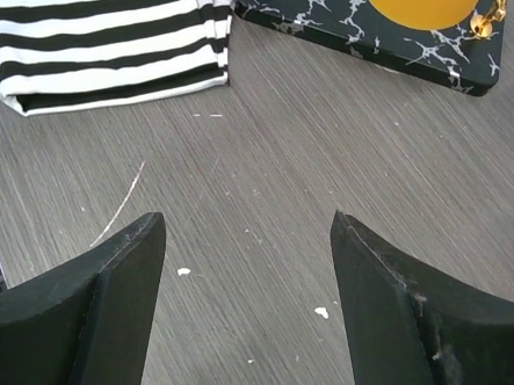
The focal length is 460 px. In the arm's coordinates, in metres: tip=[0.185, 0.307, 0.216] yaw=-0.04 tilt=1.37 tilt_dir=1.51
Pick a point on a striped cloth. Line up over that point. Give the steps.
Striped cloth: pixel (111, 17)
Where the gripper would land: (221, 326)
Gap right in the picture ~ -0.114 m
Gap up in the picture ~ 0.271 m
Picture right, in the arm's axes = (cos(yaw), sin(yaw)) = (cos(-0.04), sin(-0.04)) = (0.999, -0.040)
Picture up, in the arm's axes = (-sin(yaw), cos(yaw)) = (0.040, 0.999)
Move = gap right * picture right + gap up * picture up = -0.114 * (0.999, -0.040) + 0.271 * (0.040, 0.999) = (-0.103, 0.275) m
New position = tip + move = (0.185, 0.307) + (-0.103, 0.275) = (0.082, 0.582) m
Length of the move = sqrt((-0.103)**2 + 0.275**2) = 0.294 m
Lined up to begin with (within 0.02 m)? 0.294 >= 0.02, so no
